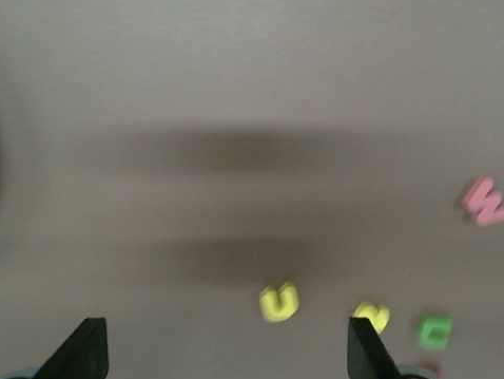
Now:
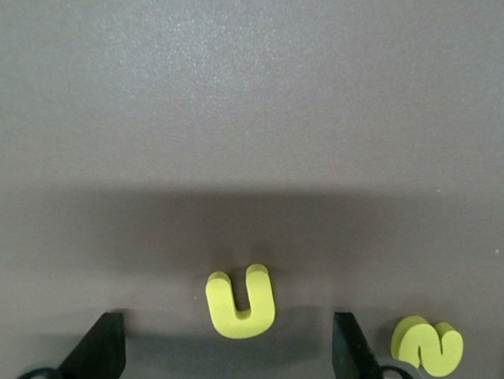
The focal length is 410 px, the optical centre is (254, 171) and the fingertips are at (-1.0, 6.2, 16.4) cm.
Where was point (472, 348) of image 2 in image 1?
[395, 317]
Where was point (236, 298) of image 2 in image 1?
[276, 301]
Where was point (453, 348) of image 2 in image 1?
[384, 318]
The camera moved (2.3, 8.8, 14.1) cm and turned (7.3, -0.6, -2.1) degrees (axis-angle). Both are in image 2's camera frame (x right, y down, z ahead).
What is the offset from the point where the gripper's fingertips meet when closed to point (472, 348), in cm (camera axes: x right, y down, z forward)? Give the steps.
In image 1: (395, 317)
Lens distortion: small
With the camera's turn undone = (395, 317) rotated by (-7.3, 0.6, 2.1) degrees = (401, 385)
Shift in x = 401 − 472 = -71 px
Pixels from centre = 401 − 254 = 147 px
Depth = (focal length × move right − pixels from centre × move ahead) / shift = (410 × 2.3 − 147 × 14.1) / (-71) = (943 − 2072.7) / (-71) = -1129.7 / (-71) = 15.9 cm
Right of the camera ≈ 8.6 cm
Down from the camera ≈ 7.0 cm
From the fingertips = (right, down, depth) − fingertips = (8.6, 7.0, 15.9) − (-1.0, 6.2, 16.4) = (9.6, 0.8, -0.5) cm
Between the fingers? no
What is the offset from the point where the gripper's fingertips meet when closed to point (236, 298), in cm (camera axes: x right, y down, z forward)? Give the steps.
In image 1: (276, 301)
Lens distortion: small
With the camera's turn undone = (276, 301) rotated by (-7.3, 0.6, 2.1) degrees = (276, 362)
Shift in y = 362 − 298 = 64 px
Pixels from centre = 362 − 171 = 191 px
Depth = (focal length × move down − pixels from centre × move ahead) / shift = (410 × 8.8 − 191 × 14.1) / 64 = (3608 − 2693.1) / 64 = 914.9 / 64 = 14.3 cm
Right of the camera = (x − centre x) × depth / focal length = (236 − 254) × 14.3 / 410 = -0.6 cm
Down from the camera = (y − centre y) × depth / focal length = (298 − 171) × 14.3 / 410 = 4.4 cm
From the fingertips = (right, down, depth) − fingertips = (-0.6, 4.4, 14.3) − (-1.0, 6.2, 16.4) = (0.4, -1.8, -2.1) cm
Between the fingers? no
